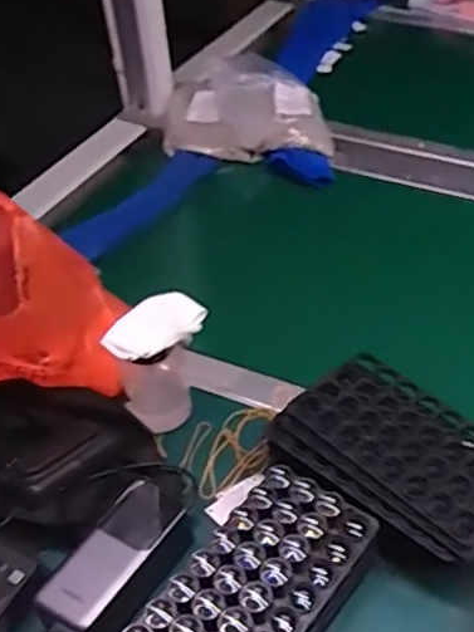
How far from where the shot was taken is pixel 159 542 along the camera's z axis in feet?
1.793

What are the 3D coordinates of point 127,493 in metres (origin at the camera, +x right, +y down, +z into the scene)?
(-0.087, 0.142, 0.576)

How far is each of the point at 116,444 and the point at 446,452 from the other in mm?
282

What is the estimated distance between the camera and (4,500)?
0.597 m

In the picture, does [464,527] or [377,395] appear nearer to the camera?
[464,527]

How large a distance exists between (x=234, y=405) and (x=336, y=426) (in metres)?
0.138

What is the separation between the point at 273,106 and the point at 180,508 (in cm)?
66.6

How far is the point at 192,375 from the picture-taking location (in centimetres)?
71.5

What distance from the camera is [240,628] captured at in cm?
46.9

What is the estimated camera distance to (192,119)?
1.068m

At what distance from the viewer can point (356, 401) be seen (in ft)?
2.015

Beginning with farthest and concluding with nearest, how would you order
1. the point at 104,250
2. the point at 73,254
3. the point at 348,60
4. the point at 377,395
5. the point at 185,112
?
the point at 348,60
the point at 185,112
the point at 104,250
the point at 73,254
the point at 377,395

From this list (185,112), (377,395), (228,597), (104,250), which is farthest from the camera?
(185,112)

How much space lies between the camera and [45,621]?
537 mm

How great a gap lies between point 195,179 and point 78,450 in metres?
0.471

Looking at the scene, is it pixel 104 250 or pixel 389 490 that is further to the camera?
pixel 104 250

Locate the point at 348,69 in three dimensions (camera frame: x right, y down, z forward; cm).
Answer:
(18.3, -38.8, 123.7)

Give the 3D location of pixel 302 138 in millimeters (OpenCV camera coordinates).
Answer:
(90, -233, 1026)

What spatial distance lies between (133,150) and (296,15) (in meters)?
0.439

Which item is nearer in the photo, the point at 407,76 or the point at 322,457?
the point at 322,457

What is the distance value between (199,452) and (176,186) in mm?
447

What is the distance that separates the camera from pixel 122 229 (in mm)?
961

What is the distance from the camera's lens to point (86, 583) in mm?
517
